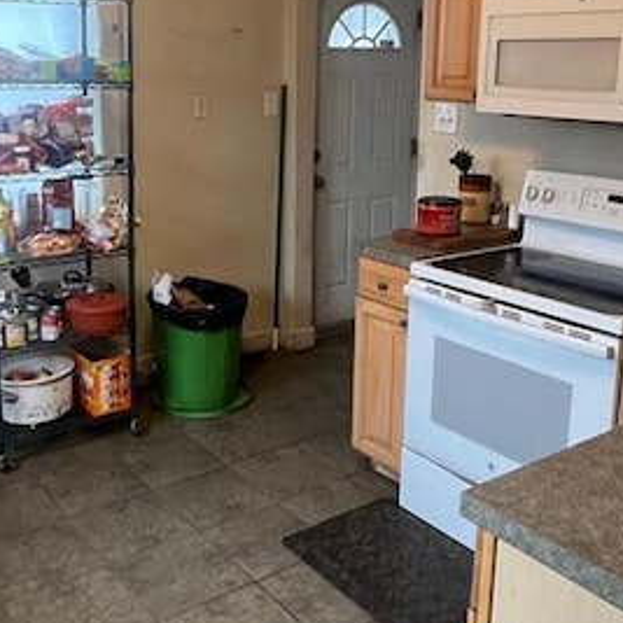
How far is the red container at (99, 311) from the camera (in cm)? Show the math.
Endpoints: (64, 314), (128, 314)
True size ≈ 27.7 cm
Apparent size = 128 - 64 = 64 px
Focal length ≈ 790 px
Depth = focal length * true size / apparent size = 790 * 27.7 / 64 = 341.9 cm
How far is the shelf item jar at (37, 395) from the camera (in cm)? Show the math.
Endpoints: (36, 352), (36, 428)
True size ≈ 31.2 cm
Apparent size = 428 - 352 = 76 px
Depth = focal length * true size / apparent size = 790 * 31.2 / 76 = 324.3 cm
